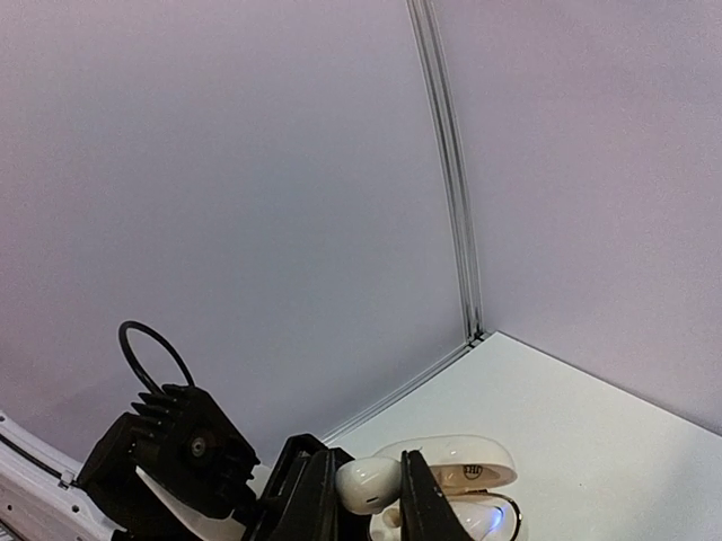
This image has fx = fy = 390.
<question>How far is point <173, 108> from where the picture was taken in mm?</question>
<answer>approximately 429 mm</answer>
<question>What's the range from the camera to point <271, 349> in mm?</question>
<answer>approximately 597 mm</answer>
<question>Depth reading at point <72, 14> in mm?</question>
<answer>approximately 313 mm</answer>
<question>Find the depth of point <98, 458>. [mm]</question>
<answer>approximately 163 mm</answer>
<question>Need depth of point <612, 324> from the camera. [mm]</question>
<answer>approximately 532 mm</answer>
